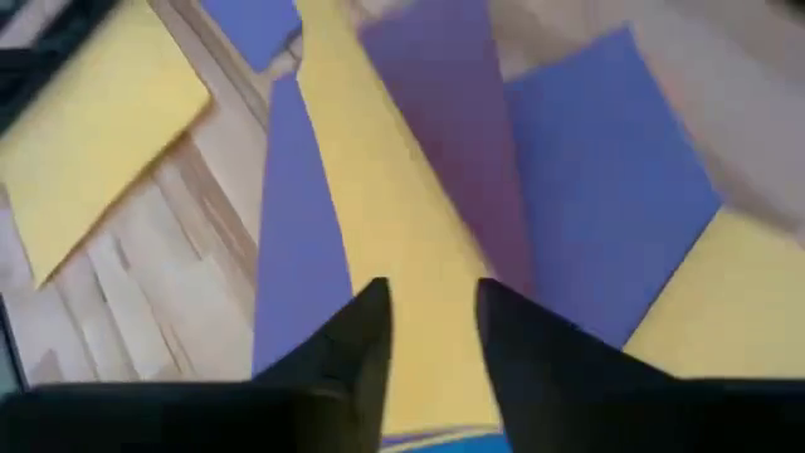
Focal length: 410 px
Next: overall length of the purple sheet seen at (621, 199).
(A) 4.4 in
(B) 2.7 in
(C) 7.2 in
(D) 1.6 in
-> C
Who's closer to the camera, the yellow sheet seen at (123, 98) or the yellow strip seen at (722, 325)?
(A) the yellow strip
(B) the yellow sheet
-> A
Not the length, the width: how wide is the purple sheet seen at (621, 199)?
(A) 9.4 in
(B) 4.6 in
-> B
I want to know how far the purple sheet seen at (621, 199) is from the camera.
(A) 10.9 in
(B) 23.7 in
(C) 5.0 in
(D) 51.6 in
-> A
